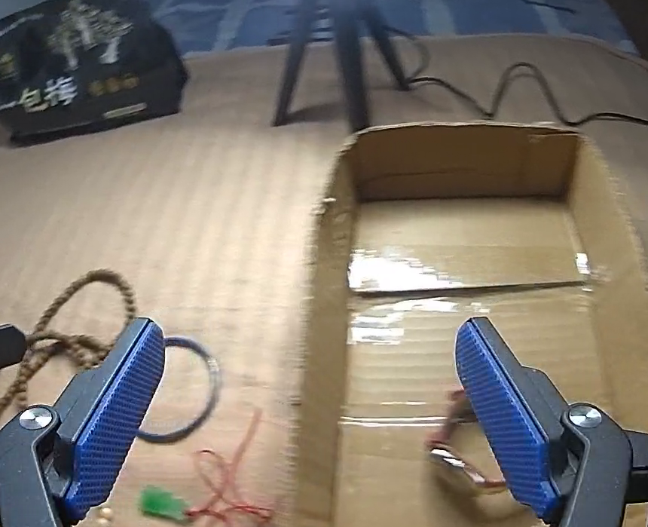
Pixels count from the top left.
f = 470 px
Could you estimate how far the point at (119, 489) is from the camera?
24 centimetres
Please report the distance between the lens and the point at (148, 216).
36 centimetres
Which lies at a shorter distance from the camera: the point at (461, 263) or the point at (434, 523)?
The point at (434, 523)
